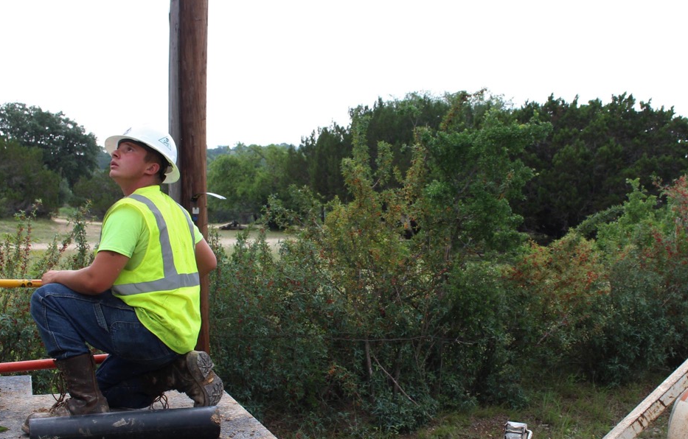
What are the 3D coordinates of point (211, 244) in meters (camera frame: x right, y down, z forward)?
(-1.21, 0.23, 6.92)

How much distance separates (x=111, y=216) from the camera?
12.5ft

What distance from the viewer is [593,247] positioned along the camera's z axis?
911 centimetres

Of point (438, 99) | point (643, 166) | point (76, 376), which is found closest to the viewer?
point (76, 376)

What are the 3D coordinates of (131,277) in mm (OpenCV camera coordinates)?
(-1085, 296, 3869)

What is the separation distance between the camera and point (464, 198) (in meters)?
7.30

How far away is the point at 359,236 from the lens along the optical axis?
23.1 ft

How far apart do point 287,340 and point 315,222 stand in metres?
1.31

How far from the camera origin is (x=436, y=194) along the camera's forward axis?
7.09m

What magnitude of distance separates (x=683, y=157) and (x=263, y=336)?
23.0 m

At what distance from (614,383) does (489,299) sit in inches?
81.3

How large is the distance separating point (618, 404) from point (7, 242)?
605 centimetres

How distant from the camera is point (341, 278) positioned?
22.9ft

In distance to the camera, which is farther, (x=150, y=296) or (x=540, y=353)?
(x=540, y=353)

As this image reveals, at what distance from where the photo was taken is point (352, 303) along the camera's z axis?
694 cm

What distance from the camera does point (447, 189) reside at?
719cm

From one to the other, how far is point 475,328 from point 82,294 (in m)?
4.25

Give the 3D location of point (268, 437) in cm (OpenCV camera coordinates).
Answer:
(-40, 115, 399)

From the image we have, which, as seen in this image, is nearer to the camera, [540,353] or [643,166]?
[540,353]

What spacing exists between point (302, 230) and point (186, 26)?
96.1 inches

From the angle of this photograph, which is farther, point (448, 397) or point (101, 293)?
point (448, 397)

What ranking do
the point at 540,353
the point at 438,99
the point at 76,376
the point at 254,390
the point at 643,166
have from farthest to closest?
1. the point at 438,99
2. the point at 643,166
3. the point at 540,353
4. the point at 254,390
5. the point at 76,376

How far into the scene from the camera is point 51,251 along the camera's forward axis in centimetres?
677
